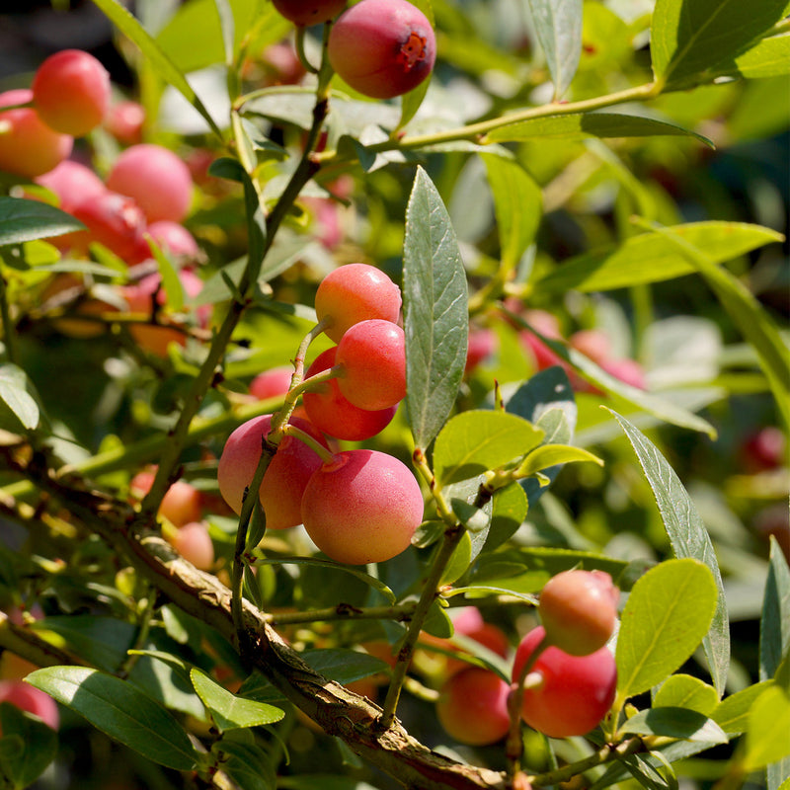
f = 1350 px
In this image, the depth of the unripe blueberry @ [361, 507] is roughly 6 inches.
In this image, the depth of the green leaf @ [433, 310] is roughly 6 inches.
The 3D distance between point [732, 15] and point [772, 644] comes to 3 inches.
